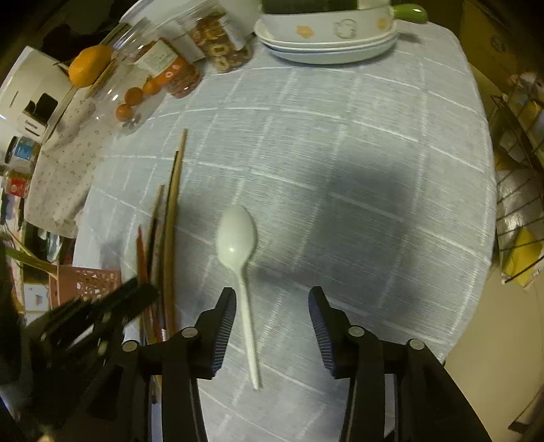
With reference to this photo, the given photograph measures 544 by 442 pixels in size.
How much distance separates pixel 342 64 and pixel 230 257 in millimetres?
232

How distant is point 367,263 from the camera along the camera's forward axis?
5.31 inches

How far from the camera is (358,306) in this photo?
0.435ft

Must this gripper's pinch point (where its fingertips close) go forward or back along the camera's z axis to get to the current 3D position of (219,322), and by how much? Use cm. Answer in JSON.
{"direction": "back", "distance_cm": 4.2}

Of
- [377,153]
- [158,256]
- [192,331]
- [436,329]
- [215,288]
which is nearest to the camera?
[192,331]

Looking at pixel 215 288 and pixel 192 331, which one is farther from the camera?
pixel 215 288

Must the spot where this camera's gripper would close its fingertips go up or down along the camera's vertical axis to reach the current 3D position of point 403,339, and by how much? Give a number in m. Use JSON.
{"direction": "down", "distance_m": 0.035}

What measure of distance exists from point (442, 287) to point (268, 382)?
6.08 inches

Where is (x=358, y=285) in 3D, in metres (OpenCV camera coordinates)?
(0.059, 0.032, 0.135)

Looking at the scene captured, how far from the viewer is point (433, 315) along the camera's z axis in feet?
0.365

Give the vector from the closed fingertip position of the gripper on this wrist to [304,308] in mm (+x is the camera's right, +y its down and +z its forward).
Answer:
(22, 14, 16)

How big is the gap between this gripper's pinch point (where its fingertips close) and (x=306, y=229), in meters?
0.055

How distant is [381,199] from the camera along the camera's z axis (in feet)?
0.446

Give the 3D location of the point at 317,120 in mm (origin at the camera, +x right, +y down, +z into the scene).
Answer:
(39, -105, 160)

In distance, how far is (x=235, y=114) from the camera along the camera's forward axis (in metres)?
0.193

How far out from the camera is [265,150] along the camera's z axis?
0.174m

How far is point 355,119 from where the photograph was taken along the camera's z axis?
149 millimetres

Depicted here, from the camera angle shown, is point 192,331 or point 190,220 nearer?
point 192,331

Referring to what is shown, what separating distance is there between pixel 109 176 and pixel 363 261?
404 millimetres

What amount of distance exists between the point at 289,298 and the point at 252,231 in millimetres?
60

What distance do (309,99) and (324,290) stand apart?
171 mm

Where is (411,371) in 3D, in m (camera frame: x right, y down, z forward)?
(0.049, 0.047, 0.051)

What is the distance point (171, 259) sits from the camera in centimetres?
19.1

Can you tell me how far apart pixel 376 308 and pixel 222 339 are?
0.104 meters

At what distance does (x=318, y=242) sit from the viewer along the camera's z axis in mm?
149

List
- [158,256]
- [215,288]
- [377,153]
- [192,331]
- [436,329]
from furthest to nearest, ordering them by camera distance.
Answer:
[158,256] > [215,288] > [377,153] > [436,329] > [192,331]
